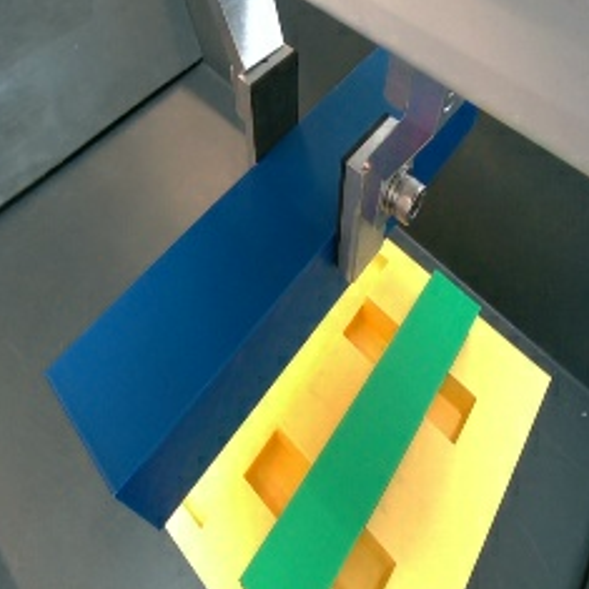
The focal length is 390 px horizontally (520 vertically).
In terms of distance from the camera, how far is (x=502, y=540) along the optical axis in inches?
11.23

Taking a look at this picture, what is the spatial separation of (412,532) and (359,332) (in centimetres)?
12.1

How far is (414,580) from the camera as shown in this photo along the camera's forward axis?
0.736ft

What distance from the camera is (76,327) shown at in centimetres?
33.9

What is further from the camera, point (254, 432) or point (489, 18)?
point (254, 432)

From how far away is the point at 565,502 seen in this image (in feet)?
0.978

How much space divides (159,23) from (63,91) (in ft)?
0.416

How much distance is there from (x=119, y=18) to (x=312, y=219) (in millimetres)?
422

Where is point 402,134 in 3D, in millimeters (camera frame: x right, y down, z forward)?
(32, -36, 117)

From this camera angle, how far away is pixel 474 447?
0.844 ft

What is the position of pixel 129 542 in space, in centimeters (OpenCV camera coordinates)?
(-11.7, 13.2, 27.3)

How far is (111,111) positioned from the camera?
1.433 ft

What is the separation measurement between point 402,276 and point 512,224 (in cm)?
9.6

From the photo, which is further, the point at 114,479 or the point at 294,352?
the point at 294,352

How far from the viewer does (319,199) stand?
0.140 m

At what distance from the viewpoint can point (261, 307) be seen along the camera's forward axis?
0.122 m

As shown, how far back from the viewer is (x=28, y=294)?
0.350 meters

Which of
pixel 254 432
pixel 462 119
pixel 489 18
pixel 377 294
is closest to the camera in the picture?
pixel 489 18

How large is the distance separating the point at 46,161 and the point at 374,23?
432 millimetres

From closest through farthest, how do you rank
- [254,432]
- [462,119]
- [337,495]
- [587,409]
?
[462,119] → [337,495] → [254,432] → [587,409]

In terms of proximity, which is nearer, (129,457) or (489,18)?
(489,18)

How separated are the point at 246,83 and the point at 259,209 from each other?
32 mm

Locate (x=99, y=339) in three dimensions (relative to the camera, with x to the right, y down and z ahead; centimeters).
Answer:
(-6.0, 1.0, 11.9)
